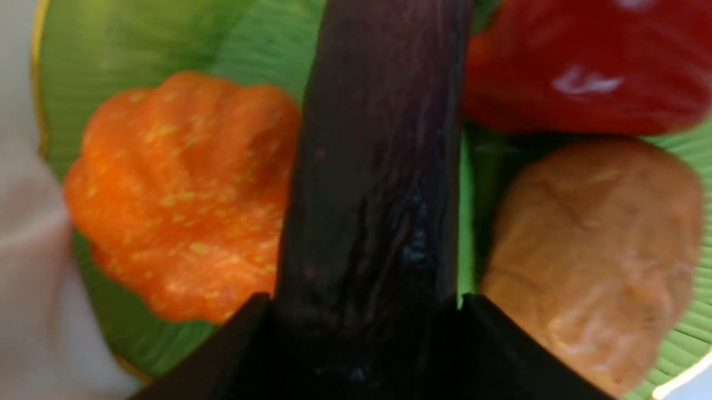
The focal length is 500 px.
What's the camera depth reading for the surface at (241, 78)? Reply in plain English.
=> About 20.1 cm from the camera.
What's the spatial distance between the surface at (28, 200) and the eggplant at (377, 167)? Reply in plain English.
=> The distance is about 12.0 cm.
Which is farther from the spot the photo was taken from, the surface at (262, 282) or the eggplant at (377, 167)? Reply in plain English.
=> The surface at (262, 282) is deeper.
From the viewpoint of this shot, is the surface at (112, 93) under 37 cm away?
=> yes
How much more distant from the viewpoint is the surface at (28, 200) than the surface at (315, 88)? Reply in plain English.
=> By about 4.5 cm.
